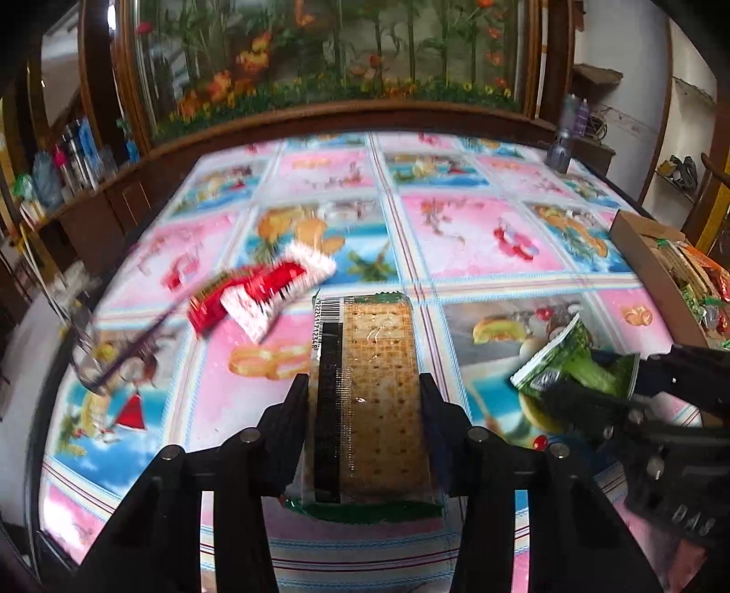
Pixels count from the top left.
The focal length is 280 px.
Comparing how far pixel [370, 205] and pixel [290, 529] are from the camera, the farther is pixel [370, 205].
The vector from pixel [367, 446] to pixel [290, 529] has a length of 0.057 meters.
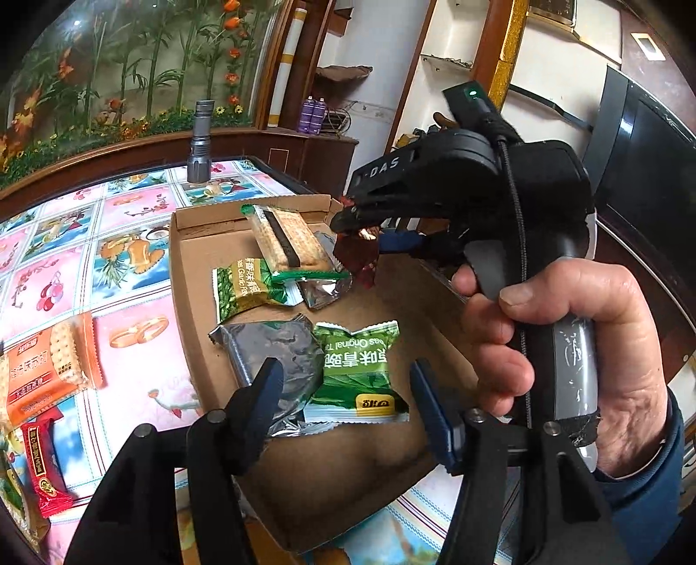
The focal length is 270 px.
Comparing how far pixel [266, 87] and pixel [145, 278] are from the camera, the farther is pixel [266, 87].
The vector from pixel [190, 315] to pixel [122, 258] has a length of 0.135 meters.
